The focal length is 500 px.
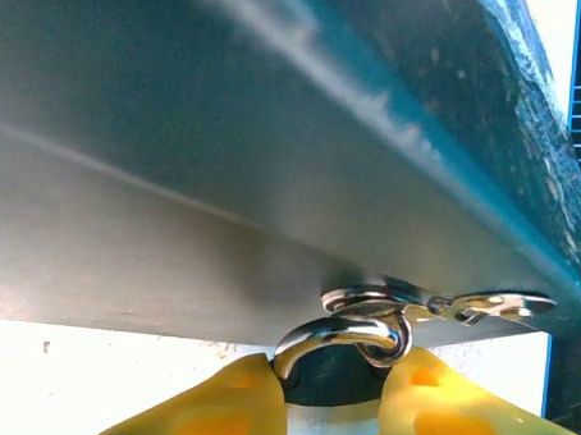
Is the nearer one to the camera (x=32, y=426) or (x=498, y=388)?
(x=32, y=426)

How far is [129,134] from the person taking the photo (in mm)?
40

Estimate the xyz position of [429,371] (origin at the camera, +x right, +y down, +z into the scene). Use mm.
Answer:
(23, 25, 81)

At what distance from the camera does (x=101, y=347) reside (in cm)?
14.0

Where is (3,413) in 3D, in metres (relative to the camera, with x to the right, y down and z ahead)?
(-0.067, 0.046, 0.122)

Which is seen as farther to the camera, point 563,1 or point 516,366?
point 563,1

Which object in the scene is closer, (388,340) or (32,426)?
(388,340)

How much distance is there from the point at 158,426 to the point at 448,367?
0.151 ft

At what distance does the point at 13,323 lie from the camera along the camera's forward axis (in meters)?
0.122

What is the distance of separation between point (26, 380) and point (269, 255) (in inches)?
3.61

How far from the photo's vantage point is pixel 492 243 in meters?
0.059

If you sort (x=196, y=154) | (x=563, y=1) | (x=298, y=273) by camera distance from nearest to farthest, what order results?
(x=196, y=154) < (x=298, y=273) < (x=563, y=1)

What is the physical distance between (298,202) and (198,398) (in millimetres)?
40

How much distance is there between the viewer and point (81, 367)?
0.136 m

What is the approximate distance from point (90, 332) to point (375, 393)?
84 mm

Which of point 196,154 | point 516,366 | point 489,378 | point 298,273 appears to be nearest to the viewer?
point 196,154

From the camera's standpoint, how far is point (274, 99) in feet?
0.117

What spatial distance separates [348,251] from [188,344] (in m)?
0.113

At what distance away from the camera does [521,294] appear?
77 millimetres

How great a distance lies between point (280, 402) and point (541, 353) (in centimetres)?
54.9

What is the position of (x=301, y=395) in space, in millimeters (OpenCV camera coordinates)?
(2, 30, 86)

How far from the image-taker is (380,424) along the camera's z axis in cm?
6.8

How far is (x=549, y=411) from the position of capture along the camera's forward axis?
0.603 m
